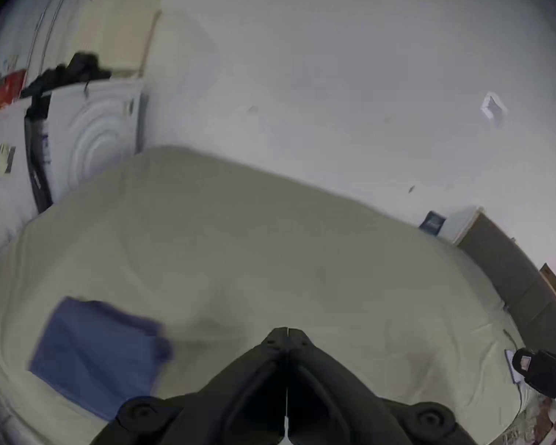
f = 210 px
the surface at (415, 303) ↔ the surface at (290, 148) distance ... 89 centimetres
viewer distance to the surface at (434, 230) ... 117 centimetres
distance from camera to the surface at (458, 143) ... 87 centimetres
measured depth of the surface at (428, 163) ... 97 centimetres
the surface at (415, 303) z distance from camera ... 49 centimetres
larger camera distance the surface at (402, 205) or the surface at (400, 114) ... The surface at (402, 205)
